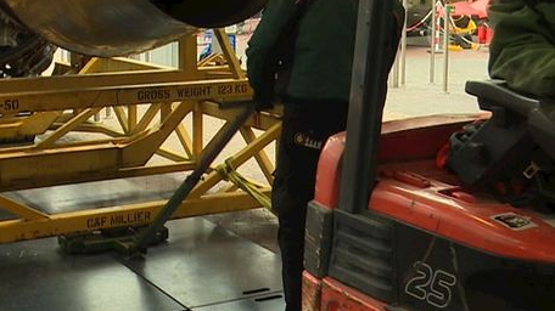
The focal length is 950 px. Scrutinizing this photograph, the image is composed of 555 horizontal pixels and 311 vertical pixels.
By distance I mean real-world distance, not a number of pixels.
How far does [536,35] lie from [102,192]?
4.42 metres

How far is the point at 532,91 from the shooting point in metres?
2.11

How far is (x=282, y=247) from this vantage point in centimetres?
383

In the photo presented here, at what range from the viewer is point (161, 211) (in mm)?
4817

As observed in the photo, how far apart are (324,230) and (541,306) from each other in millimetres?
648

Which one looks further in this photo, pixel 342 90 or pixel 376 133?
pixel 342 90

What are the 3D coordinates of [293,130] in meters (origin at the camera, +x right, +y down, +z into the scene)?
(0.06, -0.10, 3.70)

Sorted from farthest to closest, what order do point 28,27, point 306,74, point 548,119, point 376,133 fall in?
point 28,27
point 306,74
point 376,133
point 548,119

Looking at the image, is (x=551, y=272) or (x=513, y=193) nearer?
(x=551, y=272)

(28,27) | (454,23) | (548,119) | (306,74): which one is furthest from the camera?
(454,23)

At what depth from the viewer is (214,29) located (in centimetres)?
454

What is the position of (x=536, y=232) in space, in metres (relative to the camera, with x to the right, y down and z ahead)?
(0.56, 0.17, 2.11)

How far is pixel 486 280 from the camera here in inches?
83.8

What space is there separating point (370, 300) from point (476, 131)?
50 cm

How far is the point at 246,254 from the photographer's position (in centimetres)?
500

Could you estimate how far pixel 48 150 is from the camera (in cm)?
556

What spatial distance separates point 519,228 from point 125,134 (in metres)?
5.12

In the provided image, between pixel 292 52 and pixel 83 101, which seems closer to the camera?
pixel 292 52

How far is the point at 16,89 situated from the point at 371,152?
256 cm

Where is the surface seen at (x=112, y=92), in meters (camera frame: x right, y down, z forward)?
(-0.79, -0.30, 4.55)

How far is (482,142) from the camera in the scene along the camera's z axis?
2.36 metres

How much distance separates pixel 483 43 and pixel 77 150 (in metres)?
12.6

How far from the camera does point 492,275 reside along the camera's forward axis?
2.12 meters
